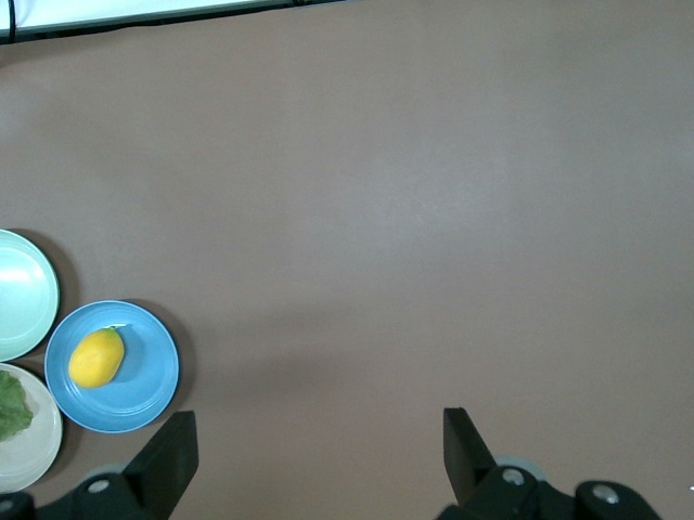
1. How far into the scene is pixel x=85, y=354, counting from the camera (inches)? Number only.
22.8
2. Give the 3D distance separating pixel x=38, y=339 and pixel x=161, y=211. I need it in inches. Number only.
10.3
3. From where this photo was taken, how far away is pixel x=476, y=233 (inches)? Number only.
24.7
